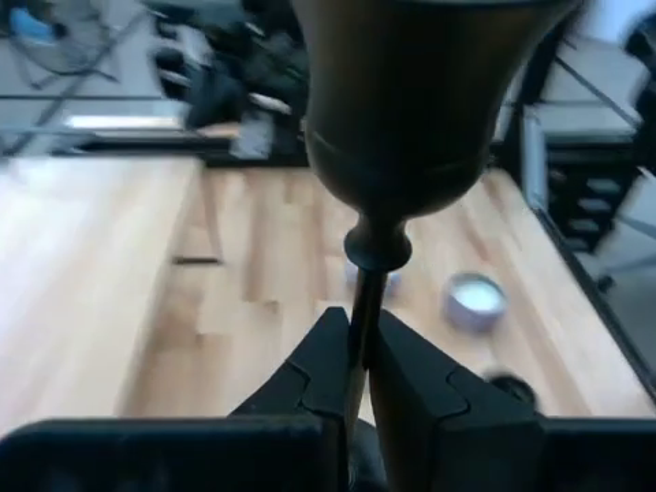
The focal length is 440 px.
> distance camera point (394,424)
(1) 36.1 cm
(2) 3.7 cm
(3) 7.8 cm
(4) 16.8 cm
(3) 7.8 cm
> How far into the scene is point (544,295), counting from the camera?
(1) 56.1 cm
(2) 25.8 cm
(1) 56.1 cm
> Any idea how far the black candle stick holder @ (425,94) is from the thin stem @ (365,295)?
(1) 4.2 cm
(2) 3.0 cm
(1) 4.2 cm
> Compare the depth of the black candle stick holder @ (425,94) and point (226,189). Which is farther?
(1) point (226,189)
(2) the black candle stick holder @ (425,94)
(1) point (226,189)
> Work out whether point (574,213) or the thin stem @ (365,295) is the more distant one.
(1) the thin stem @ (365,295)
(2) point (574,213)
(2) point (574,213)
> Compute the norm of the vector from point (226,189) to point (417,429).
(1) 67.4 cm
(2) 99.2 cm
(1) 67.4 cm
